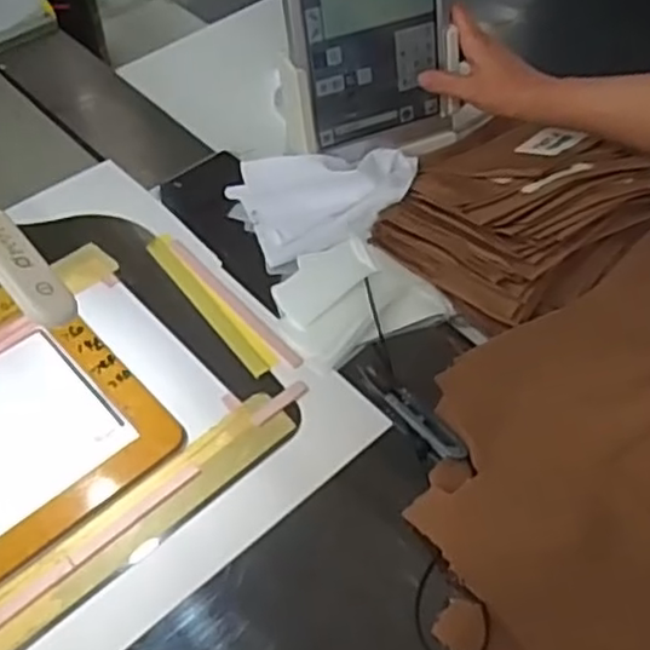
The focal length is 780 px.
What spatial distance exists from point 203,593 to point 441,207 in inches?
13.50

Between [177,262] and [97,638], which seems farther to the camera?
[177,262]

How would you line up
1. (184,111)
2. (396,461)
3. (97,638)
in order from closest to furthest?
(97,638) → (396,461) → (184,111)

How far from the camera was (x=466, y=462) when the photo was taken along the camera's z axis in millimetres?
544

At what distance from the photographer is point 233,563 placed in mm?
507

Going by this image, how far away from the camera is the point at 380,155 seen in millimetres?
684

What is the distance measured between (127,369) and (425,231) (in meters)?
0.259

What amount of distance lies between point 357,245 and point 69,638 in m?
0.360

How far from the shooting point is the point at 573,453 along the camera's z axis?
1.784ft

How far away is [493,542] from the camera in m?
0.516

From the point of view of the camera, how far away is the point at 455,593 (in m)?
0.494

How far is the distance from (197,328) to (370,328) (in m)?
0.137

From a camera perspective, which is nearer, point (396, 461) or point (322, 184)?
point (396, 461)

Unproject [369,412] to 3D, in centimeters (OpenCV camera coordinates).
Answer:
(3.2, 6.3, 57.2)

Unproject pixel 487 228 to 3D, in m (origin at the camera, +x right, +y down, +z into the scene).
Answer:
(0.123, -0.074, 0.595)

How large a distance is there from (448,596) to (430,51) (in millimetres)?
451

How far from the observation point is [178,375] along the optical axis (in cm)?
58.6

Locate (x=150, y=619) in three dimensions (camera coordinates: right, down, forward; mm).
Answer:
(-109, 182, 482)

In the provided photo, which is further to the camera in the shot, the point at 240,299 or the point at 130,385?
the point at 240,299

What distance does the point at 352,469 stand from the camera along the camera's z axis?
1.794 ft

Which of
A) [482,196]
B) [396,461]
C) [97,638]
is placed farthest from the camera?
[482,196]

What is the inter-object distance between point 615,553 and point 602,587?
2.4 cm

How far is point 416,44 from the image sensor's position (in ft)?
2.229
